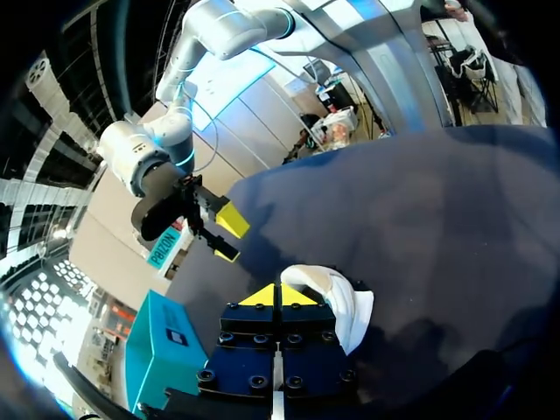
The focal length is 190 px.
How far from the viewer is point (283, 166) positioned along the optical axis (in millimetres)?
677

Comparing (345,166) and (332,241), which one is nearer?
(332,241)

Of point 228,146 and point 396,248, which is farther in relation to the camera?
point 228,146

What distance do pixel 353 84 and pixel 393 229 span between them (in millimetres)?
2899

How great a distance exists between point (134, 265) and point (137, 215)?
2.29 meters

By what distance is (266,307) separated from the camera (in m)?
0.09

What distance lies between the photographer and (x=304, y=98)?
2485 mm

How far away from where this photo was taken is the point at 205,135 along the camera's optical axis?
185.2 cm

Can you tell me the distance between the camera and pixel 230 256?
28.7cm

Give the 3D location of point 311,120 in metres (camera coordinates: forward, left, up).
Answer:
(2.379, -0.477, 1.346)

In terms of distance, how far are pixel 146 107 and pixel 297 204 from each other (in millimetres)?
7155

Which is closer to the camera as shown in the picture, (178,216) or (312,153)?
(178,216)

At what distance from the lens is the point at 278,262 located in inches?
14.86

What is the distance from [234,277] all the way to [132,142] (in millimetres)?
389

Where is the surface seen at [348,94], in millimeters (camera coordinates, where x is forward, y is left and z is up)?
(2129, -1015, 1743)

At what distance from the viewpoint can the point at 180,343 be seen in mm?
304

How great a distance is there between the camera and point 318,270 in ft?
0.55
